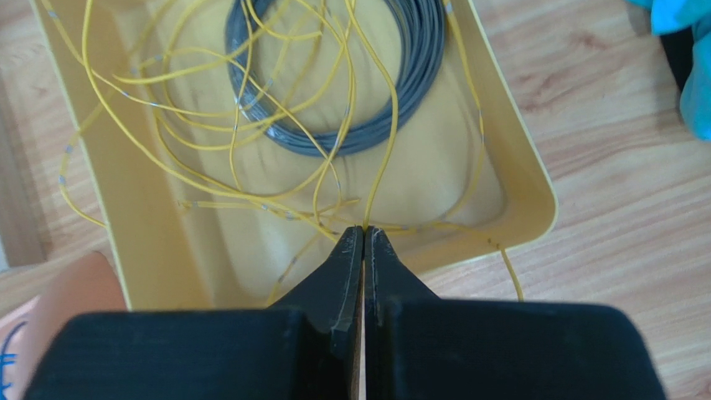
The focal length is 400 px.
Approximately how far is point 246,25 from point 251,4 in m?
0.01

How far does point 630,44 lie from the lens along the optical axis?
0.654 ft

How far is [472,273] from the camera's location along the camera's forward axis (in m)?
0.21

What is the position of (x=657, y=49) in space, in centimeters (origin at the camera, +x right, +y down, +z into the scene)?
(15.3, -7.6, 19.7)

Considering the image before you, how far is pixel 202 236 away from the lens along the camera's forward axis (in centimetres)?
22.9

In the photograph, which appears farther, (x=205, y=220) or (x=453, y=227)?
(x=205, y=220)

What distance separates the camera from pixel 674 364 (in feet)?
0.64

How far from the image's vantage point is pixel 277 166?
226 millimetres

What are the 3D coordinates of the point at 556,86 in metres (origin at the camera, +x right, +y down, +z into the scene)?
(0.104, -0.059, 0.205)

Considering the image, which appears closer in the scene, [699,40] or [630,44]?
[699,40]

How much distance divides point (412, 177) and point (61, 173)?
21.3 centimetres

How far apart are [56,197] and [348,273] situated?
235 mm

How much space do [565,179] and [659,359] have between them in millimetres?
100

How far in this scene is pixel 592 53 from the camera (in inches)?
7.96

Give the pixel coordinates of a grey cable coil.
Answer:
[408, 73]

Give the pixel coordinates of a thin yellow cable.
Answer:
[386,148]

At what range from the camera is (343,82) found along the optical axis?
220 mm

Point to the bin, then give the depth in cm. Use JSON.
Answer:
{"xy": [521, 186], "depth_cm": 19.4}

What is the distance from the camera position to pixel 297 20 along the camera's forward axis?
224 mm
